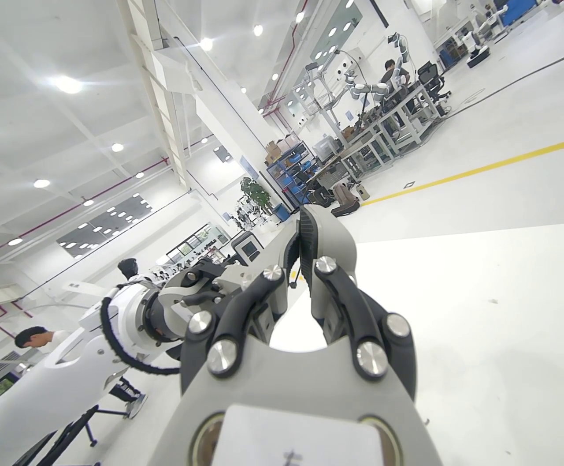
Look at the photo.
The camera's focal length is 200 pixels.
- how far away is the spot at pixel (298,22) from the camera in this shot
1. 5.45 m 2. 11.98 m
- 1
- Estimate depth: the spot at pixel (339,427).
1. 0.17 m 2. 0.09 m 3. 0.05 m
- 3
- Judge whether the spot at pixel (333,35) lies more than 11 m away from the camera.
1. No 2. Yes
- 1
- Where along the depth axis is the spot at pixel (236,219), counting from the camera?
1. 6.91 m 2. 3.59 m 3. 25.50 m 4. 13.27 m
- 1
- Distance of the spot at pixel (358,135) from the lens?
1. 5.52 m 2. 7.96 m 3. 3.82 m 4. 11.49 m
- 3
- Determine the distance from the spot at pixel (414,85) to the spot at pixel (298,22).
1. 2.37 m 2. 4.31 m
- 2
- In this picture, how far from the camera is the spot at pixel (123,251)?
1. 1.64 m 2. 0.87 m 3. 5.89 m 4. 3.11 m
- 3
